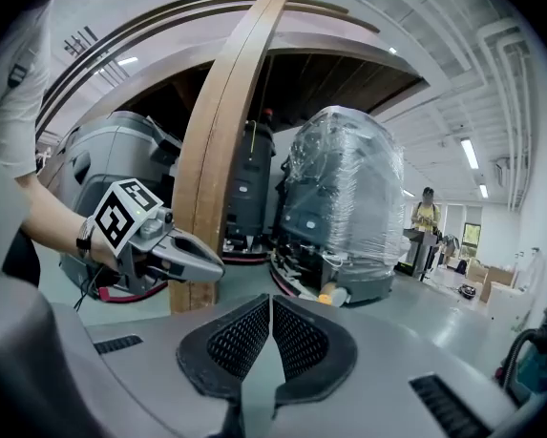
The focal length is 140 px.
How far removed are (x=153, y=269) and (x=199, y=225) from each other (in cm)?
23.0

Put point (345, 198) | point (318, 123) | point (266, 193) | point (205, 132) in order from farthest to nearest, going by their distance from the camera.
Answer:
point (266, 193), point (318, 123), point (345, 198), point (205, 132)

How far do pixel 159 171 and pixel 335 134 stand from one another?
2.642ft

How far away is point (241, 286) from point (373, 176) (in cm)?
87.9

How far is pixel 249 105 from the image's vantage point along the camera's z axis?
450 mm

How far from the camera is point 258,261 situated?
1117 mm

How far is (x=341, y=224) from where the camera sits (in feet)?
1.959

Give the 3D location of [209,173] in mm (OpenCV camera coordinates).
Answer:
(-177, -128, 372)

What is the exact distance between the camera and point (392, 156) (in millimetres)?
642

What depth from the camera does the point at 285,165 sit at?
1.708 meters

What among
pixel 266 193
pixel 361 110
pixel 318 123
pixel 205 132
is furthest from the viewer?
pixel 361 110

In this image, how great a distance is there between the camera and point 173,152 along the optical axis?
480mm

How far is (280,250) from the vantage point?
3.287 ft

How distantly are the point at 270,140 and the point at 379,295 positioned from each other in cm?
130.7

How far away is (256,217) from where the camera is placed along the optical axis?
3.381 feet

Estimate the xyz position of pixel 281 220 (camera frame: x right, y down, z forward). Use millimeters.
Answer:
(54, 13, 1013)

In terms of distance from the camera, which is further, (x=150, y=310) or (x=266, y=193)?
(x=266, y=193)

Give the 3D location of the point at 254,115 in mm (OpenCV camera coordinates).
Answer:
(-159, -874, 1070)

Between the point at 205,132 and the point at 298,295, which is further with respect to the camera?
the point at 298,295

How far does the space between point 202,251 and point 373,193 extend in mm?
733

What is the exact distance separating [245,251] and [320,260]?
21.22 inches

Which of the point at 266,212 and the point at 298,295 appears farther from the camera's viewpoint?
the point at 266,212

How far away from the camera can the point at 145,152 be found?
0.376 m
